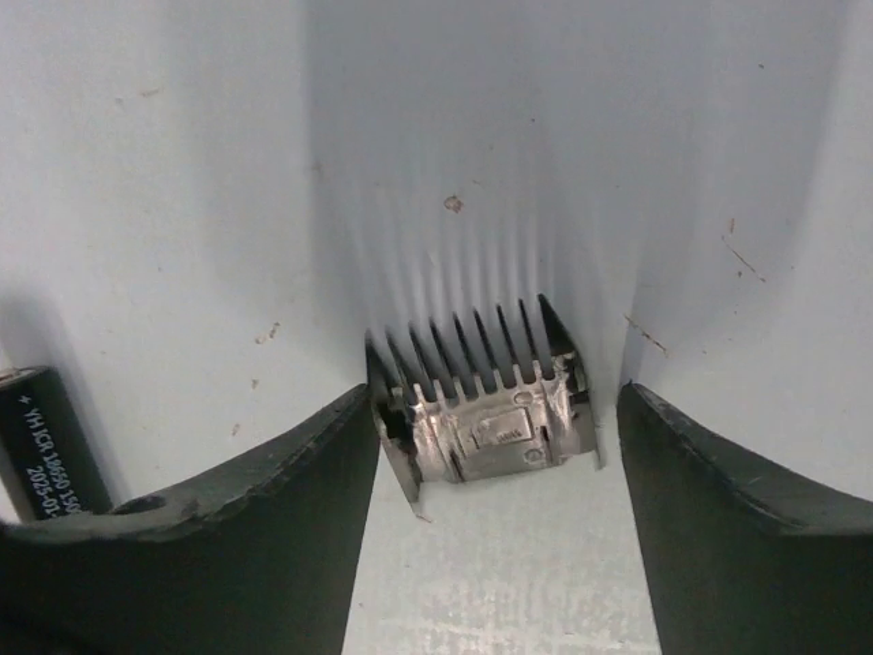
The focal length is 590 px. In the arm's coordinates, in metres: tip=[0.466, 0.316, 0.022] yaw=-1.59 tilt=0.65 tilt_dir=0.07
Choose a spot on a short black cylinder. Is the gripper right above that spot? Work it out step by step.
Short black cylinder: at (21, 408)
Spot straight below the gripper: (500, 393)
Error right in the picture ≈ -0.117 m
Error up in the picture ≈ -0.001 m
Picture right, in the arm's axes = (cos(yaw), sin(yaw)) = (cos(-1.59), sin(-1.59)) = (-0.019, -1.000)
Picture up, in the arm's axes = (-sin(yaw), cos(yaw)) = (1.000, -0.019)
Move = error right × picture right + error up × picture up = -0.117 × (-0.019, -1.000) + (-0.001) × (1.000, -0.019) = (0.001, 0.117) m
New position = tip + move = (0.466, 0.316) + (0.001, 0.117) = (0.467, 0.433) m
Length of the move = √(0.001² + 0.117²) = 0.117 m
Lined up (within 0.02 m)? 0.117 ≥ 0.02, so no
